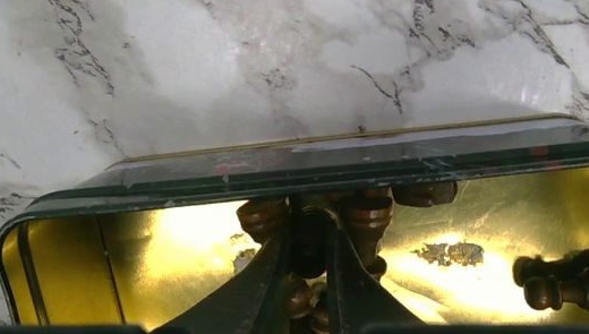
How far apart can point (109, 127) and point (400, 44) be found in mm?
100

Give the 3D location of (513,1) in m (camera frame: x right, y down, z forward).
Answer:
(0.068, -0.051, 0.147)

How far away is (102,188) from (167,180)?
0.017 meters

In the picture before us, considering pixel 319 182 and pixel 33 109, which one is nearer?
pixel 319 182

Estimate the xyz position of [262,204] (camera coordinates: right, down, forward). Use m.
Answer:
(-0.009, 0.011, 0.148)

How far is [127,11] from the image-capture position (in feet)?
0.528

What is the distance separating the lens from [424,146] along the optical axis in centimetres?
13.4

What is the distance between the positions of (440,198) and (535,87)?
55 millimetres

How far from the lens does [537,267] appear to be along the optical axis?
161mm

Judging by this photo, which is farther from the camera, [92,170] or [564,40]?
[92,170]

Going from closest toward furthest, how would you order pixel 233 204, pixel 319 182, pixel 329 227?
pixel 319 182, pixel 329 227, pixel 233 204

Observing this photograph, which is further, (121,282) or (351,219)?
(121,282)

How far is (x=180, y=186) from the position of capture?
0.403 feet

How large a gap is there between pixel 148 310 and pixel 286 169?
0.093m

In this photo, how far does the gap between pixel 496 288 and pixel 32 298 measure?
5.64 inches

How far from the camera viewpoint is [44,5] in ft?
0.536

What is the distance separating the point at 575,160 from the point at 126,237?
0.468 feet

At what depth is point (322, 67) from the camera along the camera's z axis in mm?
158

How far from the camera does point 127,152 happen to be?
0.563 feet

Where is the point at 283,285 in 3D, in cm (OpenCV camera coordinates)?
(-0.2, 2.5, 10.5)

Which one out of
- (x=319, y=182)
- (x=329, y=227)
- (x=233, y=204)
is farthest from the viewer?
(x=233, y=204)

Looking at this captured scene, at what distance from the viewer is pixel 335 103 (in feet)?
0.524

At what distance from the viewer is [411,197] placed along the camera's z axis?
0.450ft
